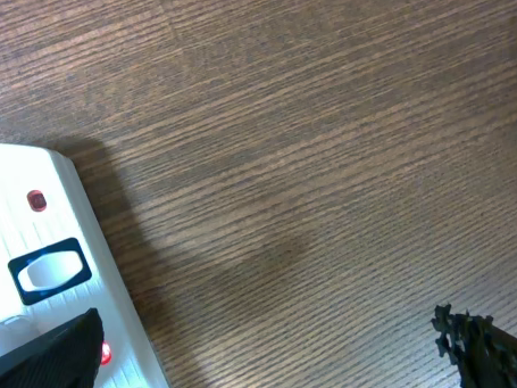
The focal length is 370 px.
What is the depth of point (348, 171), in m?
0.15
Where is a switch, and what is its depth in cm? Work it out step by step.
Position in the image: (55, 267)
Edges: (42, 255), (57, 287)
Size in pixels = √((57 − 42)² + (287 − 255)²) = 35 px
Physical size ≈ 1.1 cm
Distance from the camera = focal length × physical size / size in pixels = 370 × 1.1 / 35 = 11.6 cm
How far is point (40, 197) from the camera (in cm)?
12.2
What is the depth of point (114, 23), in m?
0.15
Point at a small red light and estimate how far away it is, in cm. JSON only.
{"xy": [35, 197], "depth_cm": 12.1}
